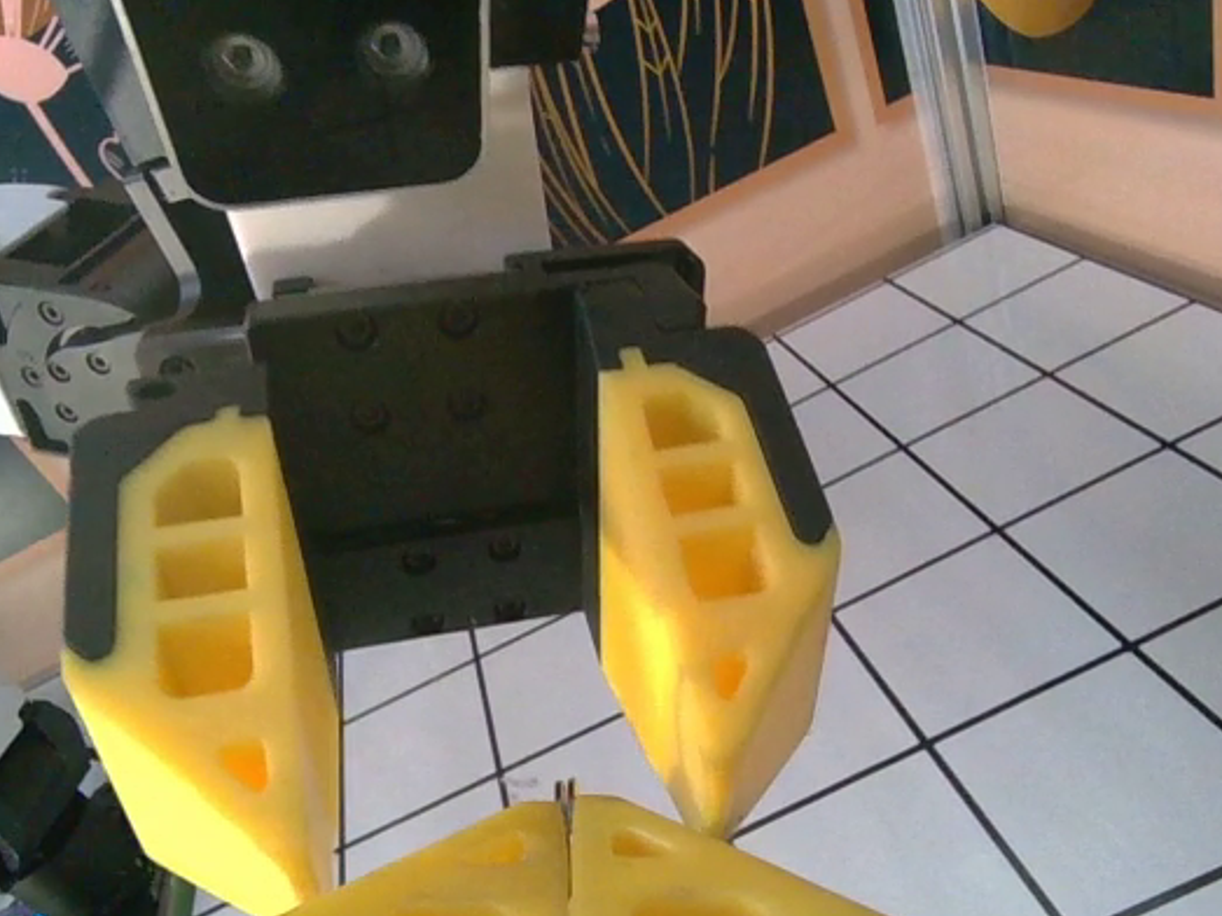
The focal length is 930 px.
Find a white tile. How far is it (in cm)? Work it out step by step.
Location: (1108, 783)
Endpoints: (1074, 681), (1172, 885)
Span in pixels = √((1172 - 1074)² + (885 - 681)²) = 226 px
True span ≈ 9.4 cm
Depth = focal length × true span / span in pixels = 930 × 9.4 / 226 = 38.7 cm
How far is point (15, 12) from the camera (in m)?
0.60
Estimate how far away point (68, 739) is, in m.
0.53
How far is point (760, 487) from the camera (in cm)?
12.0
